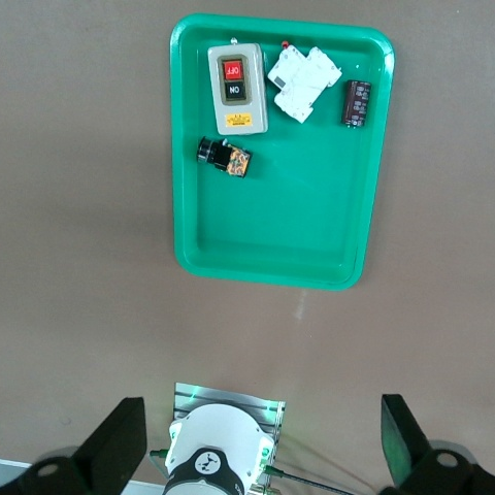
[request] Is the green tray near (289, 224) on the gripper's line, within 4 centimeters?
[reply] no
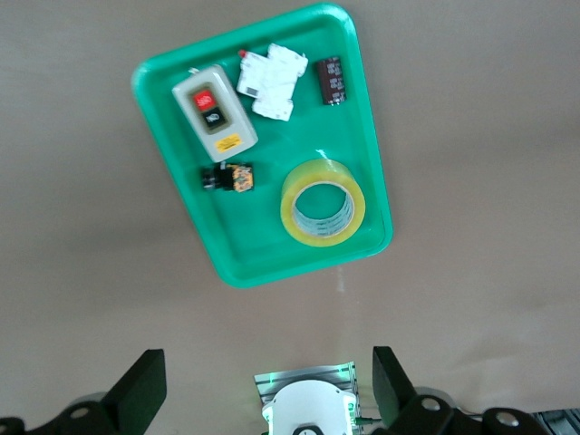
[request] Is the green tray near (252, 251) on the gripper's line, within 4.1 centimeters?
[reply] no
